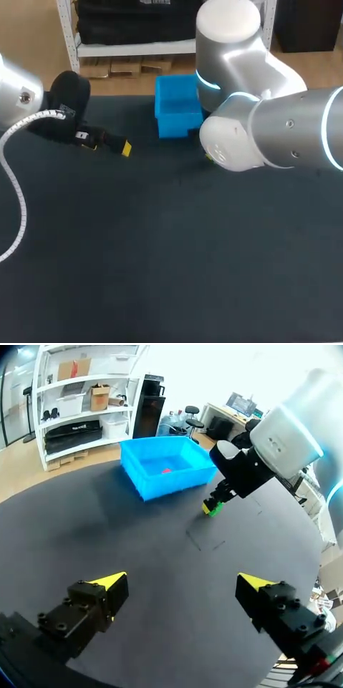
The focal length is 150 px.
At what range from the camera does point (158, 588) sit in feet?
0.74

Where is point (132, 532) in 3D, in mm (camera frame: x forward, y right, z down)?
(280, -75, 30)

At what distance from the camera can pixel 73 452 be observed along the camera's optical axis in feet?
4.37

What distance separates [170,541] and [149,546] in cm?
4.2

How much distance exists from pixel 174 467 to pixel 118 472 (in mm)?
166

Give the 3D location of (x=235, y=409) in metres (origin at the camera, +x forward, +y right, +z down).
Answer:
(2.125, 1.168, -2.032)

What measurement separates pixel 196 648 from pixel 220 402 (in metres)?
3.27

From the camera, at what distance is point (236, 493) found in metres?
0.24

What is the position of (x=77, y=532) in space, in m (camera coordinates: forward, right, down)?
(0.247, -0.182, 0.030)

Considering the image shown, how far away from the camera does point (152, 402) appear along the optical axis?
59.19 inches

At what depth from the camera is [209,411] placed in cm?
226.7

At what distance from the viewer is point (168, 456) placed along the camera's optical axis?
18.06 inches

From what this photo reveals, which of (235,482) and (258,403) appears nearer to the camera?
(235,482)

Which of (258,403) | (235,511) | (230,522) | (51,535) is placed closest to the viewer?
(51,535)

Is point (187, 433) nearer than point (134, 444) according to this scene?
No

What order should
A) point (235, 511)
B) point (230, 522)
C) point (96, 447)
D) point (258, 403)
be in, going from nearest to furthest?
point (230, 522) → point (235, 511) → point (96, 447) → point (258, 403)

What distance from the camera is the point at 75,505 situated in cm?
28.1

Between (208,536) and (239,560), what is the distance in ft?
0.29

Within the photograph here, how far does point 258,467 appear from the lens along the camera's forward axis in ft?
0.62

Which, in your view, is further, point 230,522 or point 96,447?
point 96,447

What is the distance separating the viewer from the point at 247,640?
0.18m

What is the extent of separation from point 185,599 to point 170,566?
2.47 inches

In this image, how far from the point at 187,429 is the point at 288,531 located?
2196 millimetres
